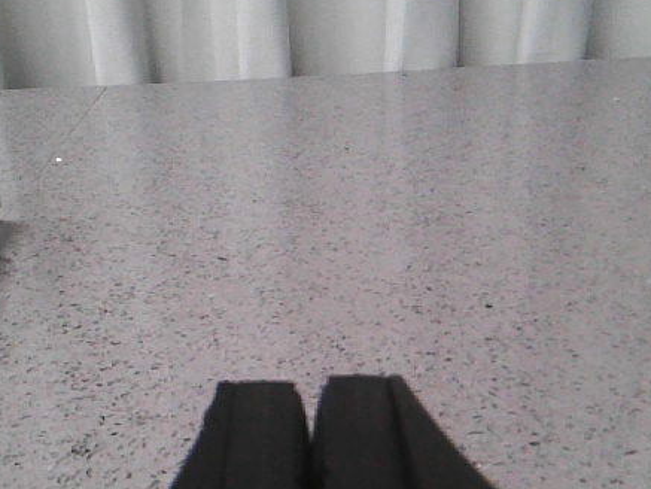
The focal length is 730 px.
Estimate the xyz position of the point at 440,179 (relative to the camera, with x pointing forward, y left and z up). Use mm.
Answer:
(439, -68, 39)

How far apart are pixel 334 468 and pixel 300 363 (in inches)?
7.55

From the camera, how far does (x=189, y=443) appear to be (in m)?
0.238

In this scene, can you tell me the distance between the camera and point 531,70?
665mm

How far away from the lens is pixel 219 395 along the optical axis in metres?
0.102

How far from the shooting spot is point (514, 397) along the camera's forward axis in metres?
0.258

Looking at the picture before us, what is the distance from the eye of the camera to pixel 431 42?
2.259 feet

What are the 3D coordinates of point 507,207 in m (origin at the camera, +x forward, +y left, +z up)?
(0.399, -0.097, 0.020)

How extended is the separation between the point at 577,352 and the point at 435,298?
61 millimetres

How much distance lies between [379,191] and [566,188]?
105 mm

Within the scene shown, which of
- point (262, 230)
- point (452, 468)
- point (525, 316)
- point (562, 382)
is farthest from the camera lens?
point (262, 230)

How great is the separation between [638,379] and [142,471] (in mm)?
172

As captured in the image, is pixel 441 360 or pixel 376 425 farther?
pixel 441 360

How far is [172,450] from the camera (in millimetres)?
236

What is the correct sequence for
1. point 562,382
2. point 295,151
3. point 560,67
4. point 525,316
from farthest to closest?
point 560,67 → point 295,151 → point 525,316 → point 562,382

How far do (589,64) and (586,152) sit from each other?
245mm

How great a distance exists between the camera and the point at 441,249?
0.358 metres

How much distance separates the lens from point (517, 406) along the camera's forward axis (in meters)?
0.253

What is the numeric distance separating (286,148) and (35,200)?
0.166 meters

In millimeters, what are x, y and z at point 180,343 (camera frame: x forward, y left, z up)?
(290, 57, -39)

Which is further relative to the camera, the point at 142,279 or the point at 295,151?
the point at 295,151

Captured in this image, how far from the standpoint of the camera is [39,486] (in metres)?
0.223

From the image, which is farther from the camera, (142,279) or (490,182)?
(490,182)
